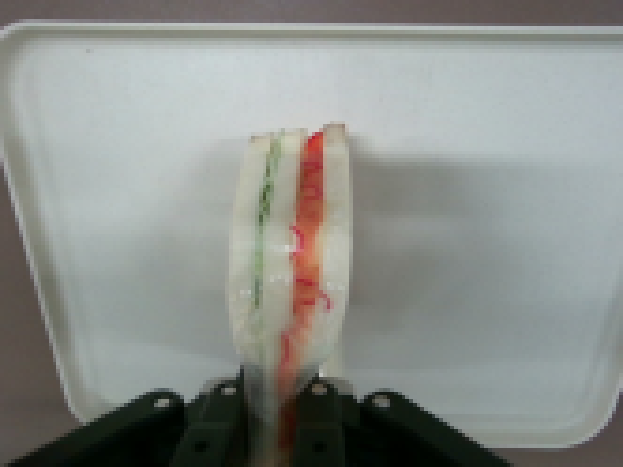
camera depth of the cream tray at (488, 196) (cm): 21.7
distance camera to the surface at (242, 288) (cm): 12.4
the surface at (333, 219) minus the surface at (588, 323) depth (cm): -11.3
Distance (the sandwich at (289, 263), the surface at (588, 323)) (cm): 22.5
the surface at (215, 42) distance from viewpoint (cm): 19.3
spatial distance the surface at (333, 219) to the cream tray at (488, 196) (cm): 12.9
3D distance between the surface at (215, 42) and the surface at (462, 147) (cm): 14.3
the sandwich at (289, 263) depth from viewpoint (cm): 12.3
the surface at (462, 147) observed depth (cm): 20.8
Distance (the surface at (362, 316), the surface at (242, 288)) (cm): 13.8
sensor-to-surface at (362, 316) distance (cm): 24.6
